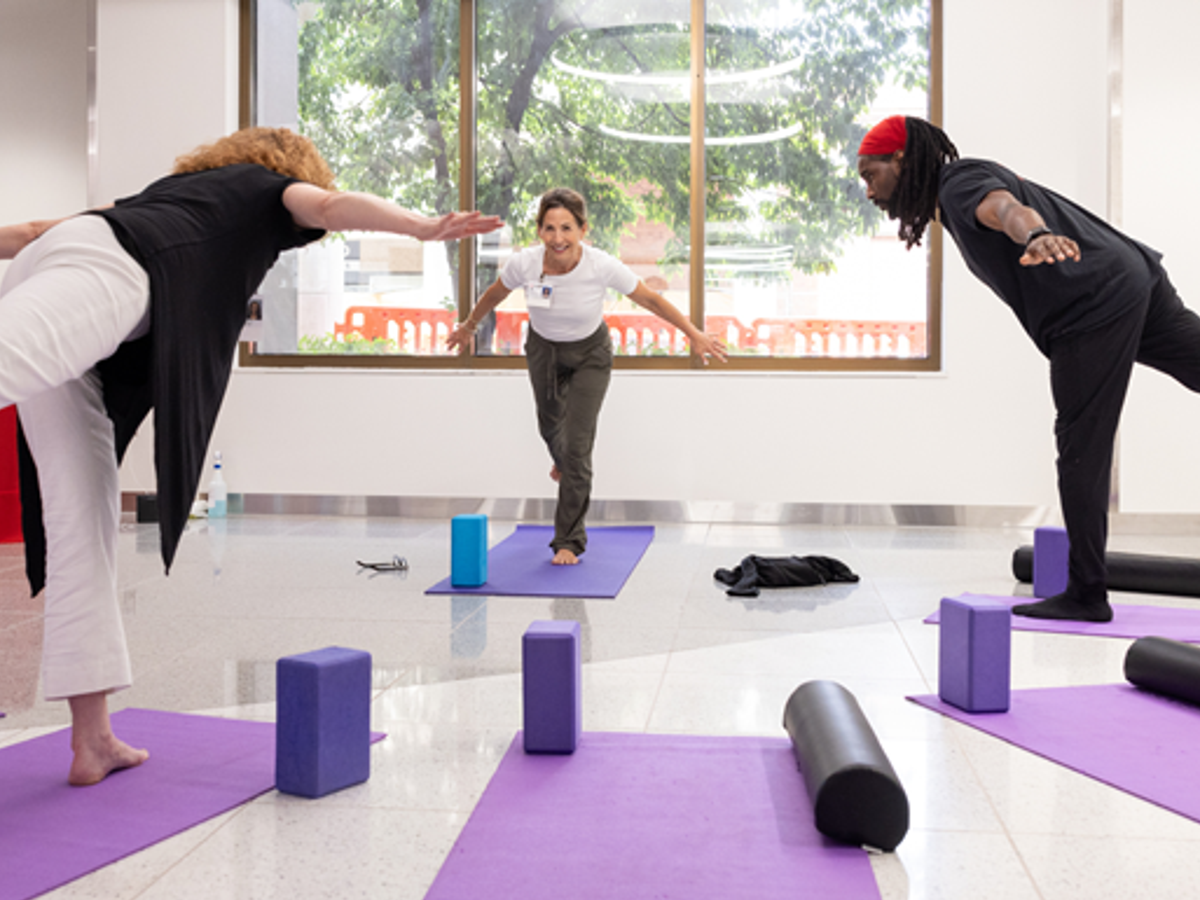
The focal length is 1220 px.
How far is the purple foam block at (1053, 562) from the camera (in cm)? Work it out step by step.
Edges: (1049, 525), (1047, 598)
True size: about 23.3 cm
Size in pixels = sqrt((1049 - 1047)^2 + (598 - 525)^2) = 73 px
Distance = focal length * true size / size in pixels = 1220 * 23.3 / 73 = 389.4 cm
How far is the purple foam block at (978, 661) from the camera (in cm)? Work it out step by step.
Edges: (974, 596), (973, 712)
True size: about 23.3 cm
Size in pixels = sqrt((974 - 973)^2 + (712 - 596)^2) = 116 px
Distance = focal length * true size / size in pixels = 1220 * 23.3 / 116 = 245.1 cm
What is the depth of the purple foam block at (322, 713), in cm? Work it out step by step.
Edges: (323, 648), (321, 797)
True size: about 23.9 cm
Size in pixels = sqrt((323 - 321)^2 + (797 - 648)^2) = 149 px
Distance = focal length * true size / size in pixels = 1220 * 23.9 / 149 = 195.7 cm
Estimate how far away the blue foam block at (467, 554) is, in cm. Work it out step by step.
Edges: (469, 513), (469, 587)
True size: about 25.5 cm
Size in pixels = 587 - 513 = 74 px
Distance = focal length * true size / size in pixels = 1220 * 25.5 / 74 = 420.4 cm
